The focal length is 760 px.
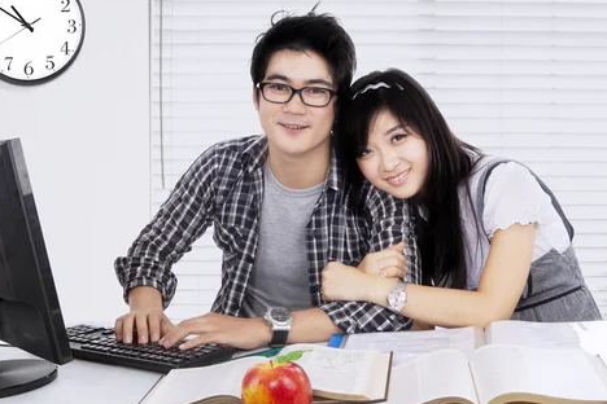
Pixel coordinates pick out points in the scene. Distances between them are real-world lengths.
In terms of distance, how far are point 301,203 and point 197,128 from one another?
108 cm

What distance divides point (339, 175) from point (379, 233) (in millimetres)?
233

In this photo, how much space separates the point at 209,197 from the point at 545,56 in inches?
62.4

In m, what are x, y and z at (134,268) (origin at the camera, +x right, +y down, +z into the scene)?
(-0.39, 0.15, 1.73)

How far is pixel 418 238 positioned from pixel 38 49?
167 centimetres

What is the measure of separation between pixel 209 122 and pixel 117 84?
360 mm

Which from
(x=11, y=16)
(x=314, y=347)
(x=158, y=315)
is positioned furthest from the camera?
(x=11, y=16)

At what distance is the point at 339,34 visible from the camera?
5.68 feet

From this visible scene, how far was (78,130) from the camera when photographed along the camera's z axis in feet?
8.91

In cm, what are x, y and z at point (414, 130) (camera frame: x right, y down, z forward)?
(24, -16, 168)

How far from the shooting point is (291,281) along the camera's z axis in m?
1.88

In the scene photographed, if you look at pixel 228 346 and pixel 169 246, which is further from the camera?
pixel 169 246

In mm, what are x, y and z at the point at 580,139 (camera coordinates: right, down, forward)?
(1031, -235, 2866)

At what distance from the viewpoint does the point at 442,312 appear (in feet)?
4.80

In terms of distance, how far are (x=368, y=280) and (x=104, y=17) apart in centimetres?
170

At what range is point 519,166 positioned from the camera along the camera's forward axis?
1.67 meters

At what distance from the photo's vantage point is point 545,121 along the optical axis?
2.86 metres

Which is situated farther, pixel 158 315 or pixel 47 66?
pixel 47 66

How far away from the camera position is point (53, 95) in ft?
8.87

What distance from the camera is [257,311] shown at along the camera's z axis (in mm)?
1908

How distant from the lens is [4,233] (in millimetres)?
970

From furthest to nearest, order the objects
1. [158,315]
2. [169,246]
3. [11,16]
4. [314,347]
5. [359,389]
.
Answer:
[11,16]
[169,246]
[158,315]
[314,347]
[359,389]

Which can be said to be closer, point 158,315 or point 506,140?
point 158,315
